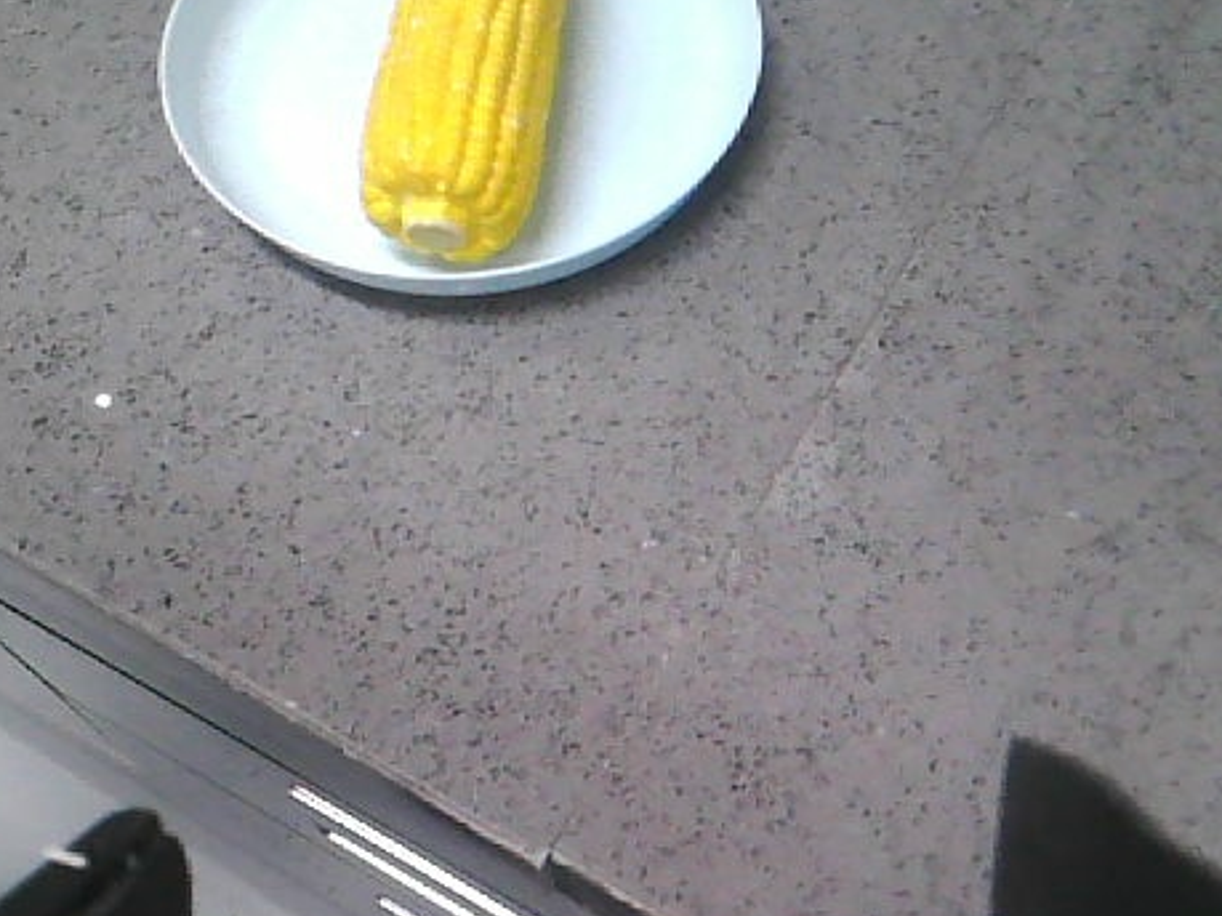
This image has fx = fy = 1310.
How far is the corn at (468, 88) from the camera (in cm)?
36.3
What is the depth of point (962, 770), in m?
0.318
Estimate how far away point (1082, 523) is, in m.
0.347
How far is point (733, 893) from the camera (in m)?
0.306
